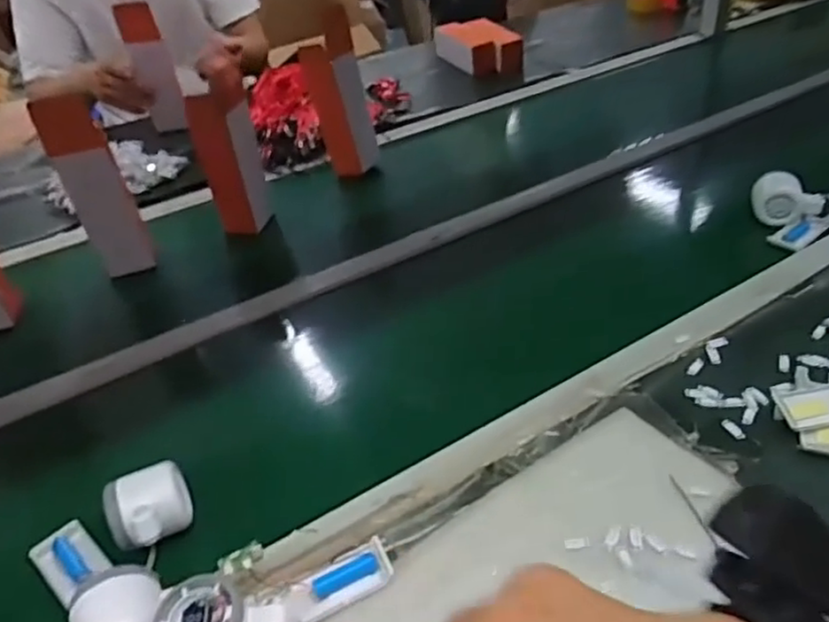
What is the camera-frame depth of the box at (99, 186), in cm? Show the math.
Opposite edges: (51, 97), (138, 272)
Physical span parallel to the image plane ~ 25.3 cm
Span in the image = sqrt((138 - 51)**2 + (272 - 97)**2) = 195 px
Focal length ~ 650 px
Distance = focal length * physical span / span in the image = 650 * 25.3 / 195 = 84.3 cm
